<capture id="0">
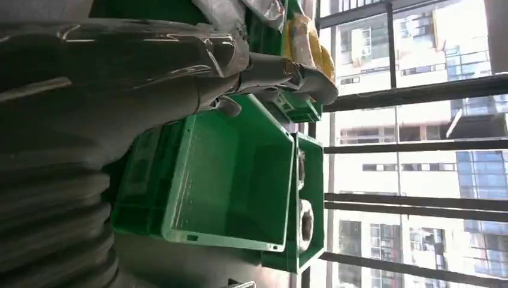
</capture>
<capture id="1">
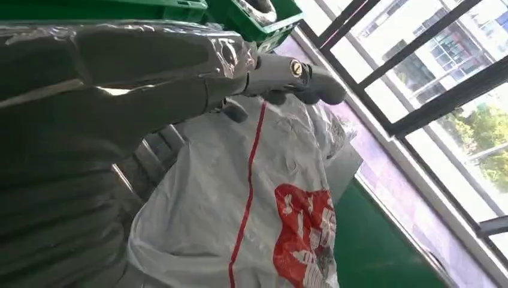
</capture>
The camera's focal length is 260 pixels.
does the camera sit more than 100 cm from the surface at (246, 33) nope
